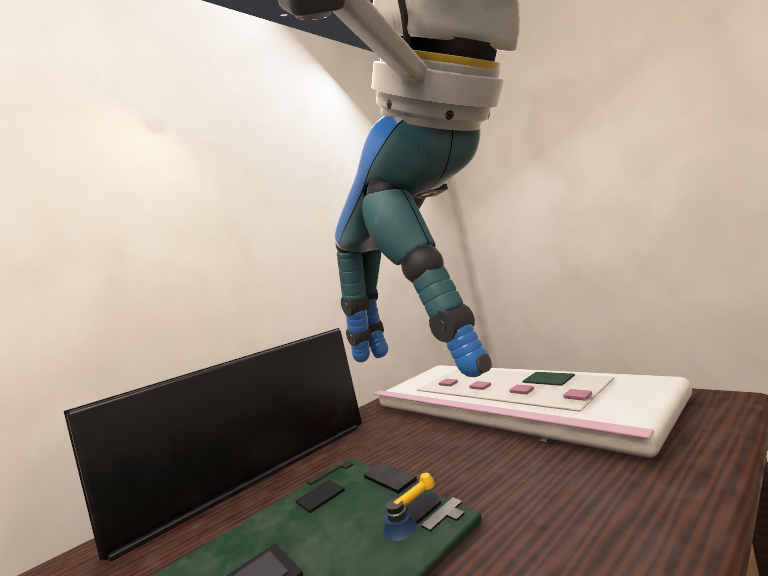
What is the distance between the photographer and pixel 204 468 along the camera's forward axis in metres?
0.829

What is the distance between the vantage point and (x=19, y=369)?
38.90 inches

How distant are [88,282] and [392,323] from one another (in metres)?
1.203

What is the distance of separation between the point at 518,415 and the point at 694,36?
1.564 metres

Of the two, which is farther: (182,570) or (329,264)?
(329,264)

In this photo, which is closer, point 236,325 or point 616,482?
point 616,482

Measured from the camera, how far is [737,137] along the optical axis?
1302 mm

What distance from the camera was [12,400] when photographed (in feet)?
3.190

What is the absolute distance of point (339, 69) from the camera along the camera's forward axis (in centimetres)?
182.8

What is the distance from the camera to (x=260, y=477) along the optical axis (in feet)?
2.916

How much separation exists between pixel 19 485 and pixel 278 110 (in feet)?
4.989

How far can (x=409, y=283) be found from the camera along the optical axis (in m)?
1.940

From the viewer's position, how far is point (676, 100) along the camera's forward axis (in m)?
1.407

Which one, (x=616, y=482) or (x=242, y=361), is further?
(x=242, y=361)

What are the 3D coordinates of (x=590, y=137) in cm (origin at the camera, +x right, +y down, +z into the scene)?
(93.5, -68.2, 164.9)

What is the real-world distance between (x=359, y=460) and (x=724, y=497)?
0.666 meters

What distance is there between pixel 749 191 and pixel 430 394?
53.63 inches

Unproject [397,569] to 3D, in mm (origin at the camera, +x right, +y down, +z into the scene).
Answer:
(19, 391, 505)

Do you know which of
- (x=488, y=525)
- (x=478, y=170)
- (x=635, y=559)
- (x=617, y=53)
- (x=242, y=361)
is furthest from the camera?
(x=478, y=170)

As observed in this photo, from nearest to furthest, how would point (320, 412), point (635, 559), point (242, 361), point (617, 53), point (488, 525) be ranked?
point (635, 559) → point (488, 525) → point (242, 361) → point (320, 412) → point (617, 53)

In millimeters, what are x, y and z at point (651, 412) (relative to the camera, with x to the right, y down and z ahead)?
(518, 241, 705)

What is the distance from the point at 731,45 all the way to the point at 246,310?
197.7cm

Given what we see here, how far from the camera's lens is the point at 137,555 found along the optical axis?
702mm
